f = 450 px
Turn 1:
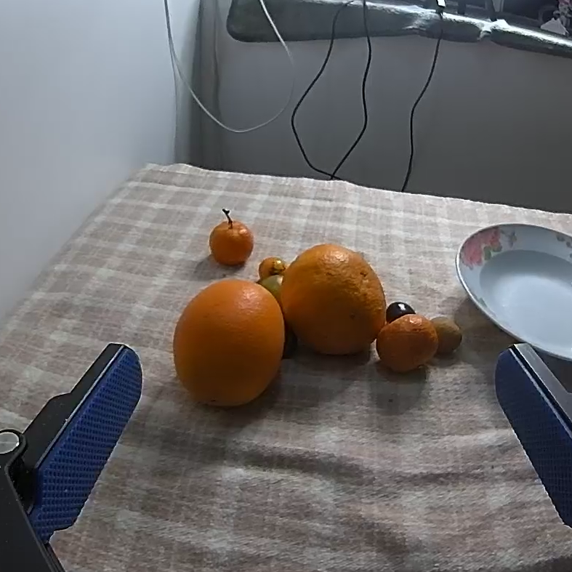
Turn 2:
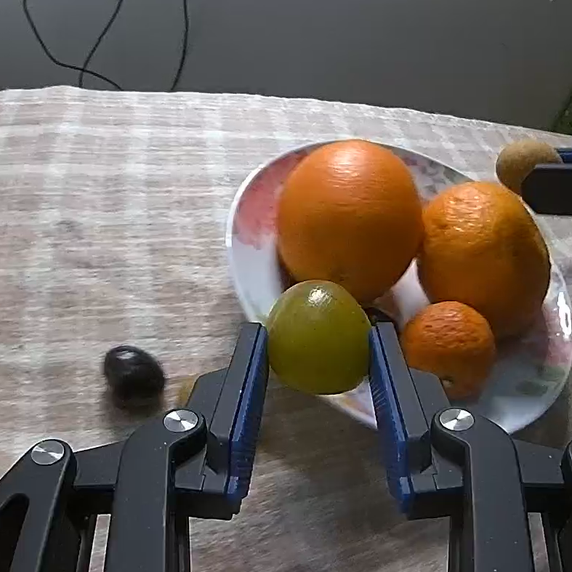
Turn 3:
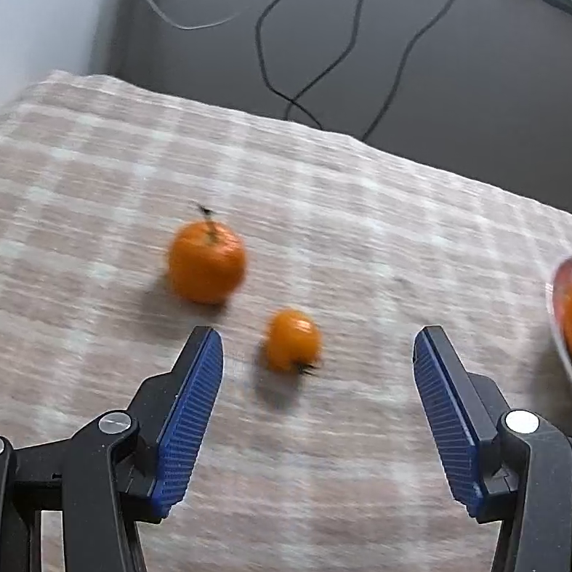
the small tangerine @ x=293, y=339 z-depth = 18.1 cm
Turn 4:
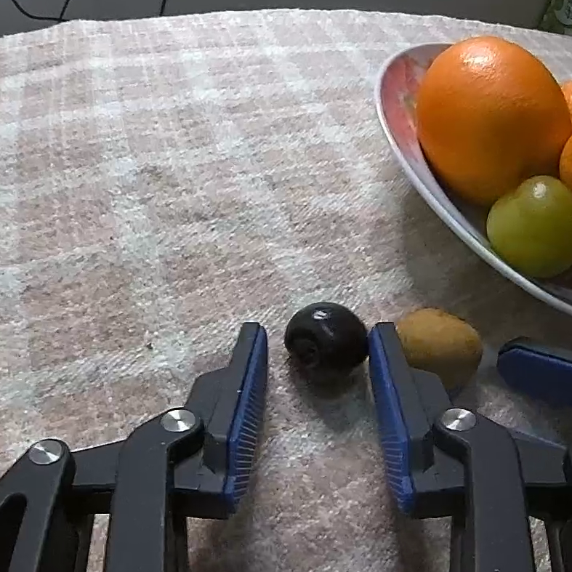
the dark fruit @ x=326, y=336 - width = 2.3 cm
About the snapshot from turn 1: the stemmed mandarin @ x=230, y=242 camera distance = 35.7 cm
